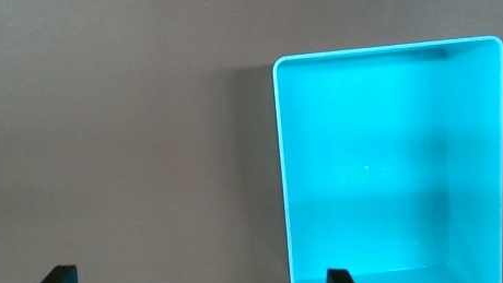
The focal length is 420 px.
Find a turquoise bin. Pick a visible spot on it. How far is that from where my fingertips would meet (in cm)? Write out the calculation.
Where the fingertips would meet: pixel (205, 278), depth ≈ 16.4 cm
Turquoise bin: pixel (392, 128), depth ≈ 53.8 cm
Forward = object depth - fingertip depth = 53.8 - 16.4 = 37.4 cm
Right of the fingertips ≈ 21.3 cm
Down from the fingertips ≈ -5.4 cm
Total distance = √(forward² + right² + down²) = √(37.4² + 21.3² + (-5.4)²) = 43.4 cm
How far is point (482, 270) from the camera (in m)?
0.489
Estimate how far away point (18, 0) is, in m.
0.514
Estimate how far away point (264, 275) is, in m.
0.565
